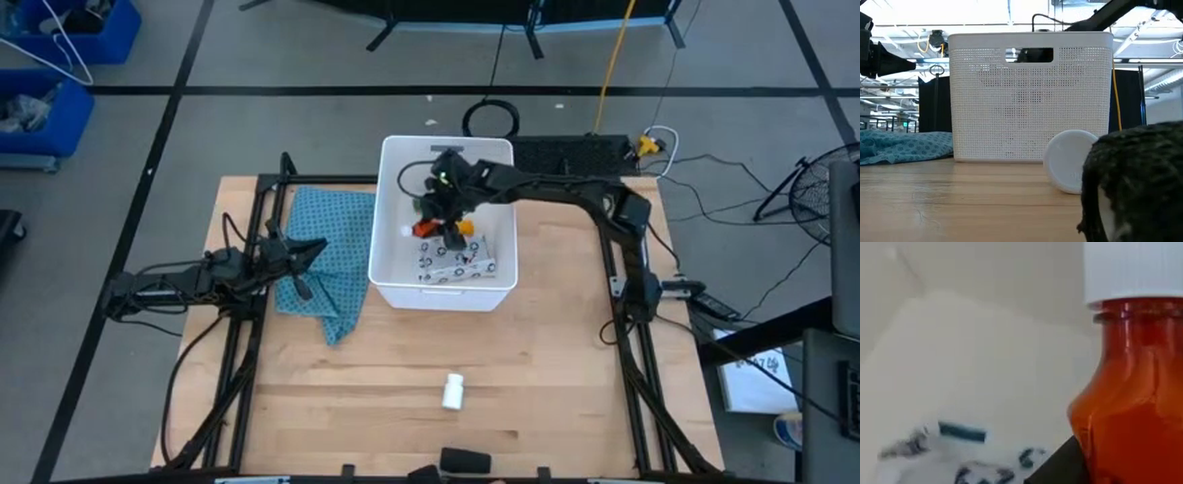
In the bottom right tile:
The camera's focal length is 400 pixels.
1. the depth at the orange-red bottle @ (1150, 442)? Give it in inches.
3.0 in
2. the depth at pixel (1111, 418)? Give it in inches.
3.2 in
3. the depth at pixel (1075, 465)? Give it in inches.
3.2 in
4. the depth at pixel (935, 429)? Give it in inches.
8.9 in
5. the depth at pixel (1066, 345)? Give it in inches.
9.2 in
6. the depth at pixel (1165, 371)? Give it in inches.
3.1 in
